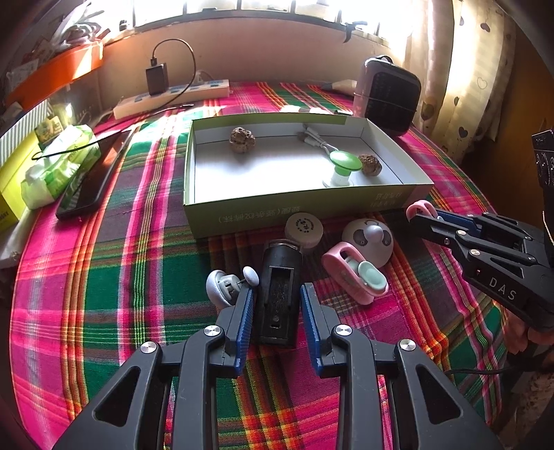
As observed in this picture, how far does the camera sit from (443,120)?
0.58 metres

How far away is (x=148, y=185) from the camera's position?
7.36 inches

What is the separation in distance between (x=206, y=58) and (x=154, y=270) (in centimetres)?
54.7

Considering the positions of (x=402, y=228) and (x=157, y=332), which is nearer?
(x=157, y=332)

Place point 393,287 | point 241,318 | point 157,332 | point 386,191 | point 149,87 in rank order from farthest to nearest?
point 149,87 → point 386,191 → point 393,287 → point 157,332 → point 241,318

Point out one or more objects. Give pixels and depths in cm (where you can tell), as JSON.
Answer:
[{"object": "green-edged box", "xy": [304, 207], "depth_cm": 15.6}, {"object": "round white fan-like disc", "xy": [369, 239], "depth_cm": 14.7}, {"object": "dark phone", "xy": [91, 176]}, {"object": "small round cap", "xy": [303, 226], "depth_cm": 14.8}]

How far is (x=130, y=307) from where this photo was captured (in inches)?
4.61

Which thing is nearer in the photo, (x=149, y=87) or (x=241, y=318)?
(x=241, y=318)

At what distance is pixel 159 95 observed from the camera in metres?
0.31

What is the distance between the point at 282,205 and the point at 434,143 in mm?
477

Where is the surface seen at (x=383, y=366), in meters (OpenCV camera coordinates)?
(0.041, 0.050, 0.063)

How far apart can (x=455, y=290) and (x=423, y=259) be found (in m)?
0.05

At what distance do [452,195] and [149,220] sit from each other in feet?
1.29

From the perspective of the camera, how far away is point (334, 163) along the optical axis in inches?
7.04

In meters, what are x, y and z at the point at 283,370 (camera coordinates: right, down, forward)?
(0.004, 0.080, 0.107)

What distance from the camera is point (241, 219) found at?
0.15 metres

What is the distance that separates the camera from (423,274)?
155mm

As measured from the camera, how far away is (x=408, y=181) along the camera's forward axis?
217 millimetres
